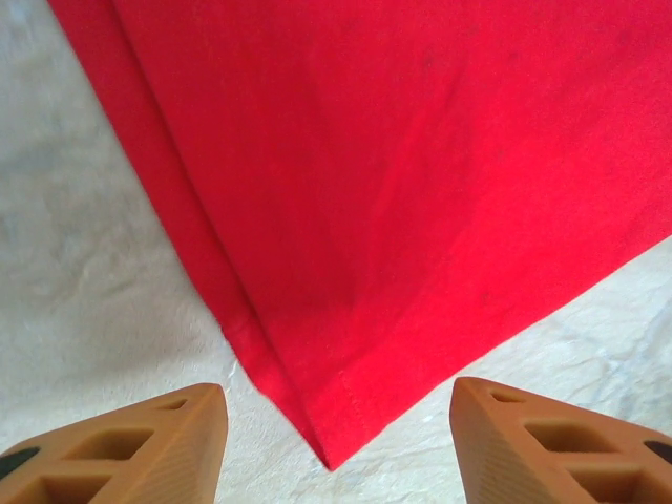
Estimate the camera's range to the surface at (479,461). 0.079m
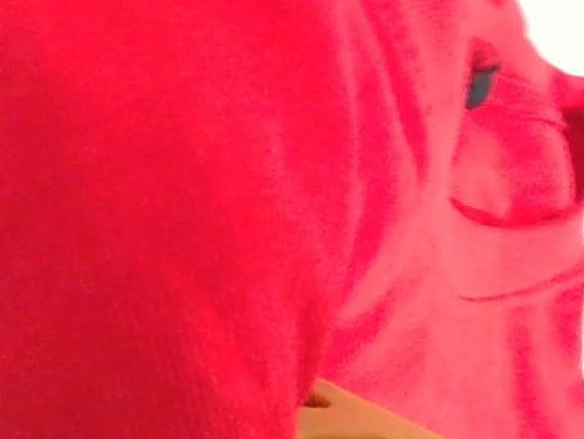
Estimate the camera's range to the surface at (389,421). 0.079m
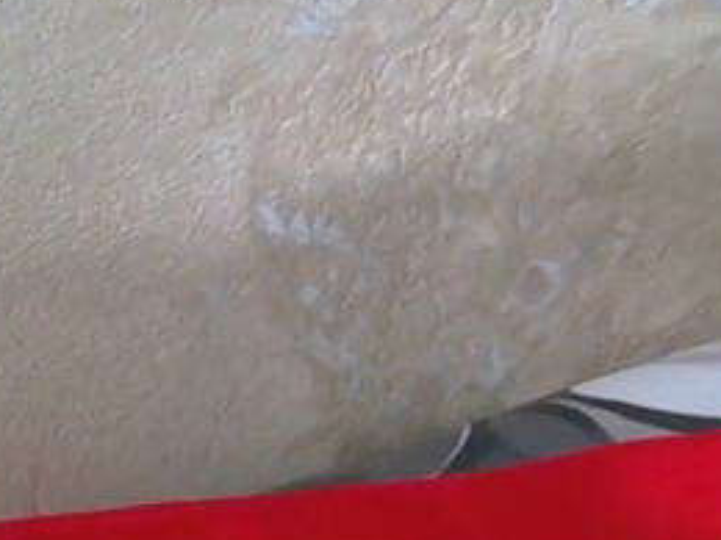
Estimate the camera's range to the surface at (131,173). 0.125m
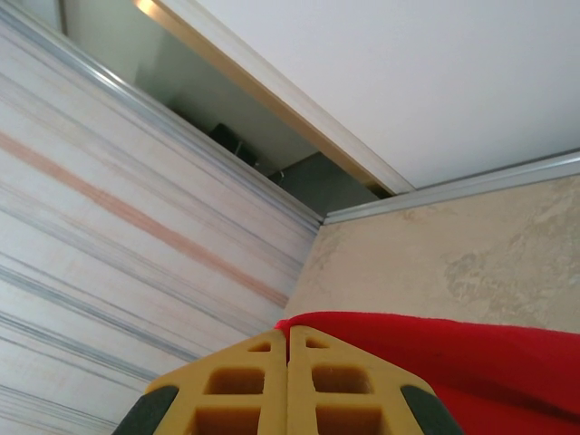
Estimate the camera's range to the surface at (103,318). 0.777m
